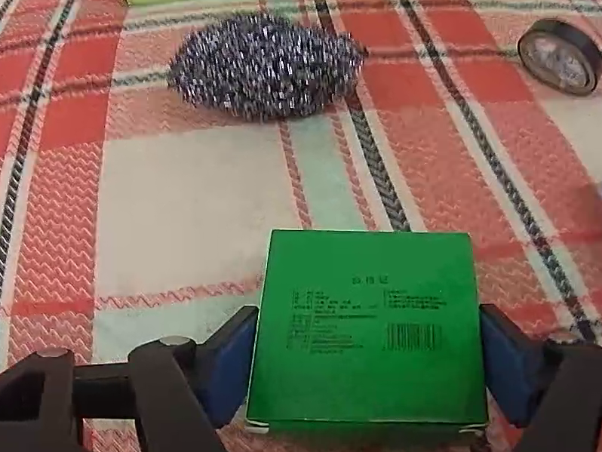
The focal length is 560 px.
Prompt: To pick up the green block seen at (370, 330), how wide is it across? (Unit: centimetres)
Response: Around 6 centimeters

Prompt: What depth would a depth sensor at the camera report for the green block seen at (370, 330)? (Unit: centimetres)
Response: Around 14 centimeters

